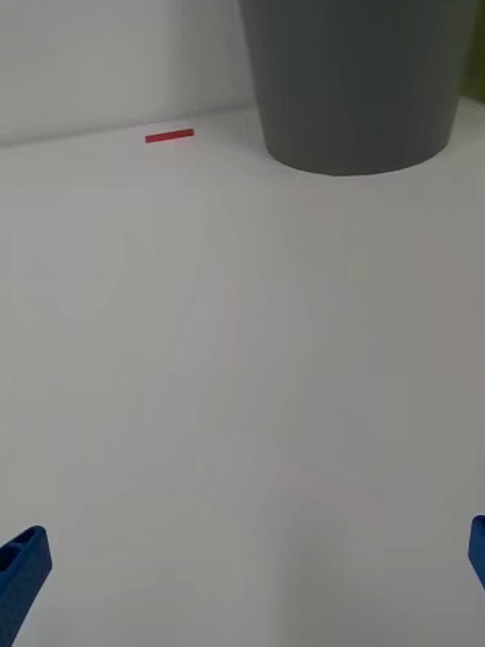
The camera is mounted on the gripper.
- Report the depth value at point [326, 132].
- It's about 42.7 cm away.
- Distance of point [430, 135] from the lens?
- Roughly 43.7 cm.
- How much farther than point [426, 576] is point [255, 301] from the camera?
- Approximately 15.0 cm.
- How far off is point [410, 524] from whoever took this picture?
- I'd say 19.7 cm.
